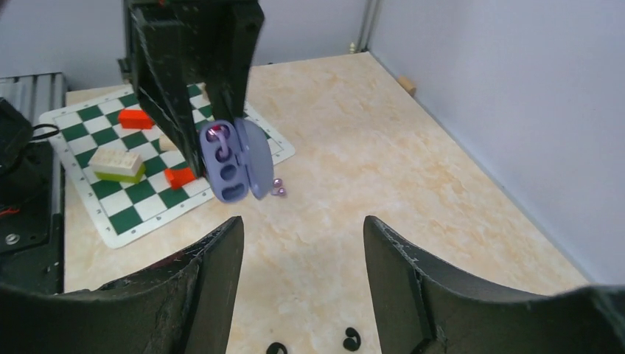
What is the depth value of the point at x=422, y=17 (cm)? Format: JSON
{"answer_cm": 70.9}
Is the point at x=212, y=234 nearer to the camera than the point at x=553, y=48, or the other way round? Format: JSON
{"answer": "point at x=212, y=234"}
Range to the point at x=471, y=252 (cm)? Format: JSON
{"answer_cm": 50.4}
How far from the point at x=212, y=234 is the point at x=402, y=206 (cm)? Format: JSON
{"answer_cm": 47.1}
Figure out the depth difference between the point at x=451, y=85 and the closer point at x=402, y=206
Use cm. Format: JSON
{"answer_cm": 13.8}
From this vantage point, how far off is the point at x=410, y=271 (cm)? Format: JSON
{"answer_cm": 8.5}
